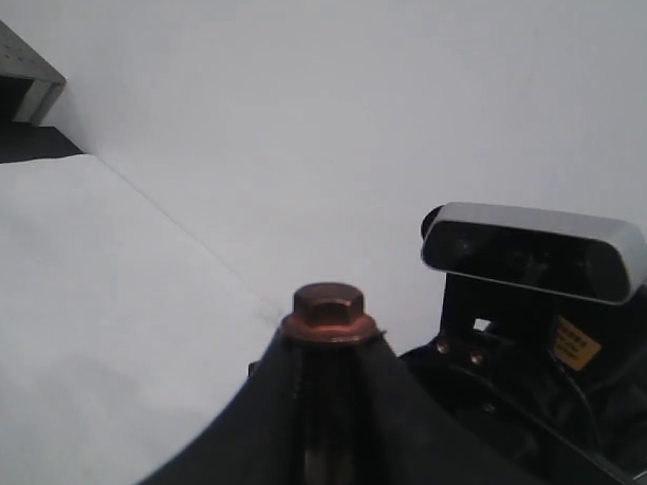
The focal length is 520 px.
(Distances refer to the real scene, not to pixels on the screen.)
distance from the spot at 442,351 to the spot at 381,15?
About 45 cm
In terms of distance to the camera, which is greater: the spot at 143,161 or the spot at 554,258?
The spot at 143,161
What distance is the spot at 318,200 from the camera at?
About 63 cm
